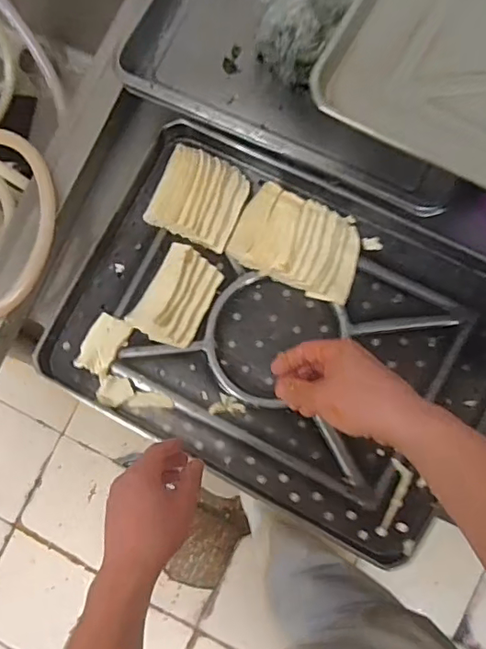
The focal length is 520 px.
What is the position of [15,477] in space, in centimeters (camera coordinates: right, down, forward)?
(-65.8, 44.7, 144.1)

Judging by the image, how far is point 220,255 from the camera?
0.769m

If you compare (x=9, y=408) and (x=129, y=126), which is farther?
(x=9, y=408)

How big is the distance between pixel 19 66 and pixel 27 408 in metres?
0.845

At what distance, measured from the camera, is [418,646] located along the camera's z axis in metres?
0.550

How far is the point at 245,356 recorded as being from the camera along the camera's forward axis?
73.4 cm

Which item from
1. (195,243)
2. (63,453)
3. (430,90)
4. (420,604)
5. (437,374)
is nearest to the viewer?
(430,90)

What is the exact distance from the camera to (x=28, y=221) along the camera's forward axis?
777mm

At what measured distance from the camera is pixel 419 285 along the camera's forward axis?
736 mm

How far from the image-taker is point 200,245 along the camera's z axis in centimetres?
76.4

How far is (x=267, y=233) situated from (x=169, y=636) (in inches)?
44.50

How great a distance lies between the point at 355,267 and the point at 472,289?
6.12 inches

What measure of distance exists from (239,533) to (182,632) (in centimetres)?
31.8

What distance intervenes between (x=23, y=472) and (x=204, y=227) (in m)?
1.057

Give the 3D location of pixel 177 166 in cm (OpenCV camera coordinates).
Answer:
(-9.0, -20.4, 76.8)

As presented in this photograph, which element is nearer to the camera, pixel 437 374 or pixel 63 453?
pixel 437 374

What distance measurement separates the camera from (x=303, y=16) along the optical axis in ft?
2.296

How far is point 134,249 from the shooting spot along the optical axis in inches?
30.94

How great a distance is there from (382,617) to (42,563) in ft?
3.534

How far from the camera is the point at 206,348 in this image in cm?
73.7

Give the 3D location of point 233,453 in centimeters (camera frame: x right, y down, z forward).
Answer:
(-1.3, 17.9, 69.0)

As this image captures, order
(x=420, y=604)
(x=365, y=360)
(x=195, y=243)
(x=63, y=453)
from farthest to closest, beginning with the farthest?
(x=63, y=453)
(x=420, y=604)
(x=195, y=243)
(x=365, y=360)

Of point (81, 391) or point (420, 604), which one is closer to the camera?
point (81, 391)
